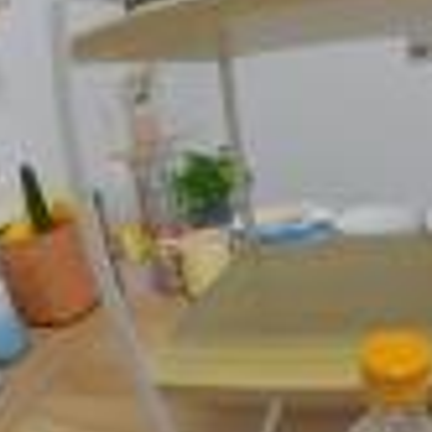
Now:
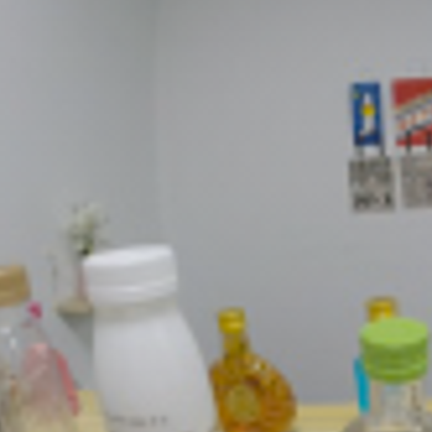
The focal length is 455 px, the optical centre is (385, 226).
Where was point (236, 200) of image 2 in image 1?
[288, 55]
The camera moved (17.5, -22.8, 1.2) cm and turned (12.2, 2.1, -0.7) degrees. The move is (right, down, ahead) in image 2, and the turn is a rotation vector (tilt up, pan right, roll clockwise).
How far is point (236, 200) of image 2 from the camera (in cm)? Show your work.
Match in image 1: (288, 55)
Lens distortion: too large to triangulate
Estimated depth ≈ 195.3 cm
